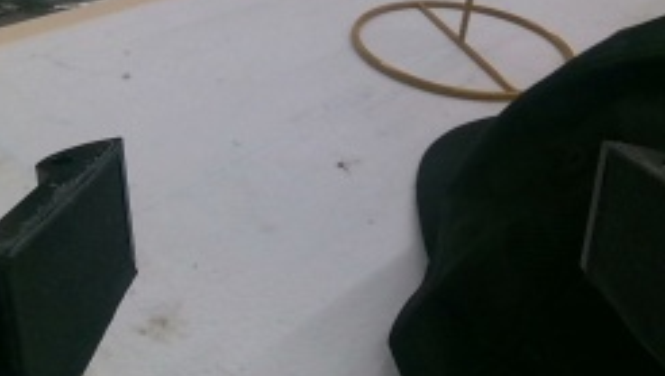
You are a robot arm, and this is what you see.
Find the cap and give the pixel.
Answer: <514, 225>
